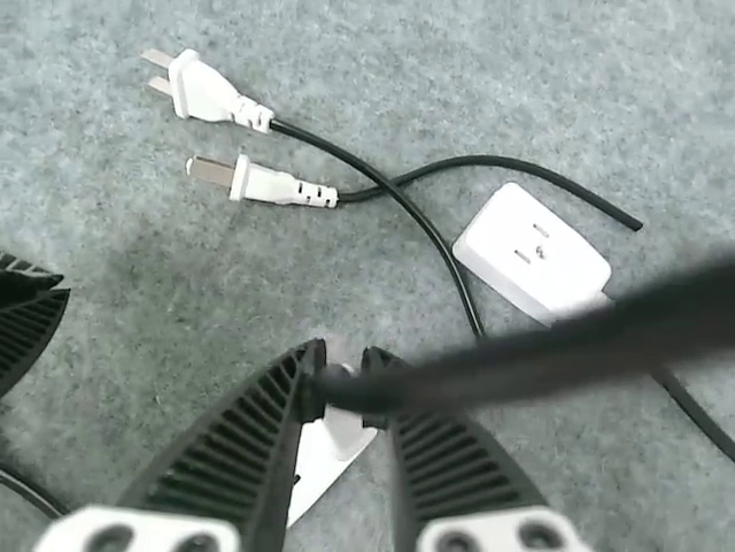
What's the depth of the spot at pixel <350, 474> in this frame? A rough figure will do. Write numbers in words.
seven inches

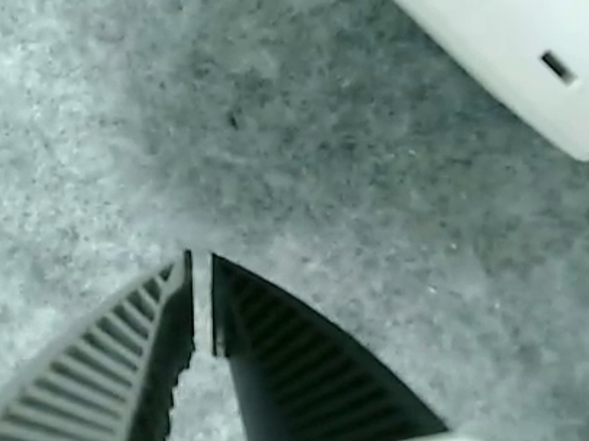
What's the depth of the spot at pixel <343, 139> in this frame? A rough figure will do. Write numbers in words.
five inches

